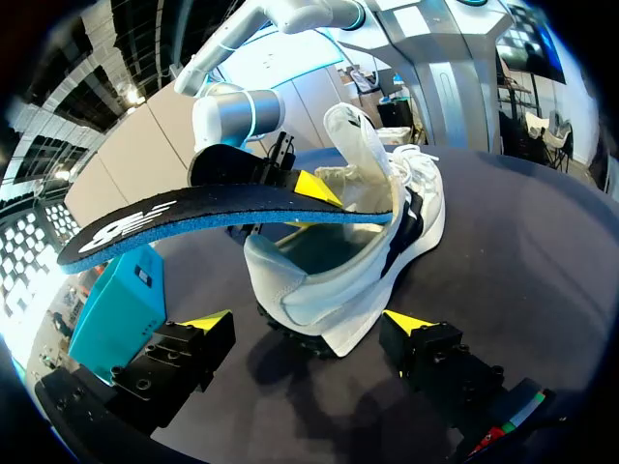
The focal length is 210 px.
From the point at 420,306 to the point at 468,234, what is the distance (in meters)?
0.111

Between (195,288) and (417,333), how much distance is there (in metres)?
0.389

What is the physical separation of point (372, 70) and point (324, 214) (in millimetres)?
3223

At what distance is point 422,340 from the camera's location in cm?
6.2

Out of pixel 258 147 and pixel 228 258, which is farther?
pixel 258 147

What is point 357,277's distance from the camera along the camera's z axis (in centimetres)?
13.9

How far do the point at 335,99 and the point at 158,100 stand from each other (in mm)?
2257

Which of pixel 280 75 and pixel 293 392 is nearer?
pixel 293 392

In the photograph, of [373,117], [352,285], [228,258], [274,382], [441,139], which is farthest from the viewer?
[373,117]

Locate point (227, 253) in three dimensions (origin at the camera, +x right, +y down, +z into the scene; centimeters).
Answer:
(-16.1, 3.4, 39.1)

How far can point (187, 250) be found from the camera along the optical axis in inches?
20.13

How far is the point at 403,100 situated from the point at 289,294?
9.079 feet

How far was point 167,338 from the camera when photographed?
56 millimetres

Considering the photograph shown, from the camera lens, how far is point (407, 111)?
1.929 m

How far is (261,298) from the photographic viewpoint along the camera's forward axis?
0.432ft

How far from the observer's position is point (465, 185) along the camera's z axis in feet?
0.792

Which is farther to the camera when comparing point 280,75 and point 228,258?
point 280,75

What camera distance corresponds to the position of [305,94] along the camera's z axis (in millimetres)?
2150

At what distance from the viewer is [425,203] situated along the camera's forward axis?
7.34 inches

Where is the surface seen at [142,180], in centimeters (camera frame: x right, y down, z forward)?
(-170.1, -58.4, 154.1)

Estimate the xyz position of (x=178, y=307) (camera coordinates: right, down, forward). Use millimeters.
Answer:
(-253, 139, 326)

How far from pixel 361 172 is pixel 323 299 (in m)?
0.134

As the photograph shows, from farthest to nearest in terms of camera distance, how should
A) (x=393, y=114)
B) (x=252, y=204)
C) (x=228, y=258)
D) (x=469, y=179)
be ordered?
(x=393, y=114)
(x=228, y=258)
(x=469, y=179)
(x=252, y=204)
